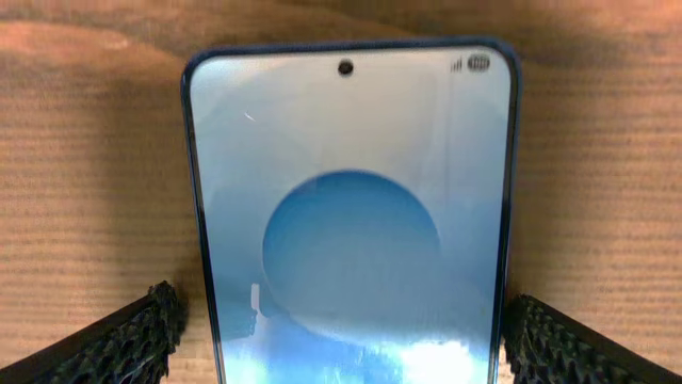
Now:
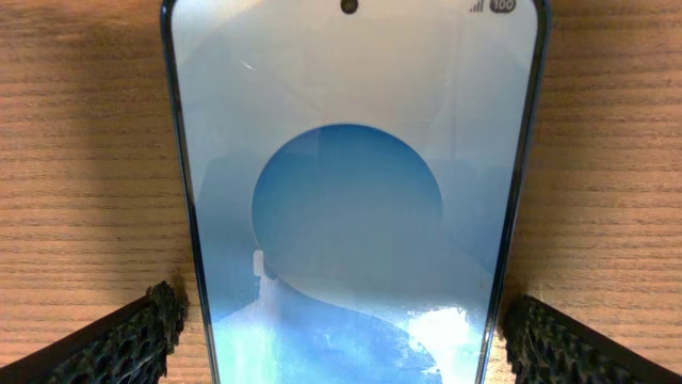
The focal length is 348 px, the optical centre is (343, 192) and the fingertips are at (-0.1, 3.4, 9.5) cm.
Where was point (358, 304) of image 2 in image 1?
[362, 338]
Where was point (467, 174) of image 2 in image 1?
[460, 212]
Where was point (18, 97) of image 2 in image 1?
[43, 140]
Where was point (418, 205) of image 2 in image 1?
[415, 242]
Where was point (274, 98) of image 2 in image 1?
[279, 150]
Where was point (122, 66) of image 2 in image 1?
[141, 116]
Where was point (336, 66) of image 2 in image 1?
[335, 121]
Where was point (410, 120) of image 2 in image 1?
[405, 165]
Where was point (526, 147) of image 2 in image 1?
[512, 183]
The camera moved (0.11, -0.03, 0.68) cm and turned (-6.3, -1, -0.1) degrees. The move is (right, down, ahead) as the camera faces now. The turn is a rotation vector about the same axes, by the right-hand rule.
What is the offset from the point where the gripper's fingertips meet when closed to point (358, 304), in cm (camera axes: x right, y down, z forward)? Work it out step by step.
Same point in image 1: (362, 338)
Lens distortion: small
With the camera's turn undone = (362, 338) rotated by (6.3, 1, 0.1) degrees = (367, 295)
Parallax in x = 367 - 358 = 9 px, too small to triangulate
Depth ~ 9.3 cm
Right of the camera = (x - centre x) * depth / focal length = (358 - 343) * 9.3 / 348 = 0.4 cm
Down from the camera = (y - centre y) * depth / focal length = (304 - 192) * 9.3 / 348 = 3.0 cm
Offset = (right, down, depth) - fingertips = (0.4, 3.0, 9.3) - (-0.1, 3.4, 9.5) = (0.5, -0.4, -0.2) cm
Between the fingers? yes
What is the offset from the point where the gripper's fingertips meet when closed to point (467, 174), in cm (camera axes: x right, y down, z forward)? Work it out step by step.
Same point in image 1: (460, 212)
Lens distortion: small
With the camera's turn undone = (460, 212) rotated by (6.3, 1, 0.1) degrees = (467, 174)
Parallax in x = 467 - 467 = 0 px, too small to triangulate
Depth ~ 8.2 cm
Right of the camera = (x - centre x) * depth / focal length = (467 - 343) * 8.2 / 348 = 2.9 cm
Down from the camera = (y - centre y) * depth / focal length = (174 - 192) * 8.2 / 348 = -0.4 cm
Offset = (right, down, depth) - fingertips = (2.9, -0.4, 8.2) - (-0.1, 3.4, 9.5) = (3.0, -3.8, -1.3) cm
Between the fingers? no
